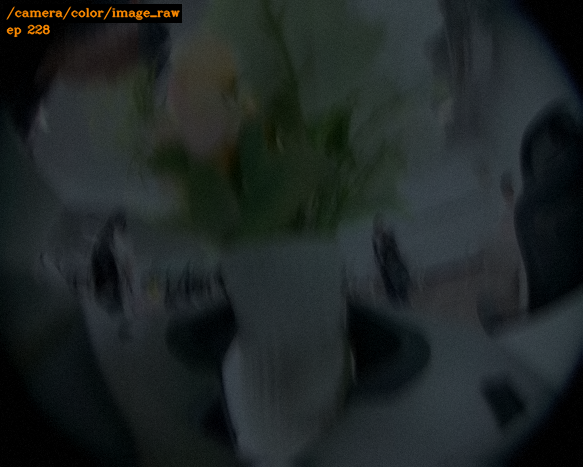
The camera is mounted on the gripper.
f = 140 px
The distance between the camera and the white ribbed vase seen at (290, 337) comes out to 0.06 m.
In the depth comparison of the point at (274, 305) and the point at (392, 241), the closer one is the point at (274, 305).
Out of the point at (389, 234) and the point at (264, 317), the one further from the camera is the point at (389, 234).
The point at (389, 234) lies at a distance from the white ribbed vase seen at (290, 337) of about 2.57 m.
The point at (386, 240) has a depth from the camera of 2.01 m.
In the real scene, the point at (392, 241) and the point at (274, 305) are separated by 2.48 m, point to point.
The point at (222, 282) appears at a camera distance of 1.83 m.
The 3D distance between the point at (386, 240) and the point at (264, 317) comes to 2.49 m.
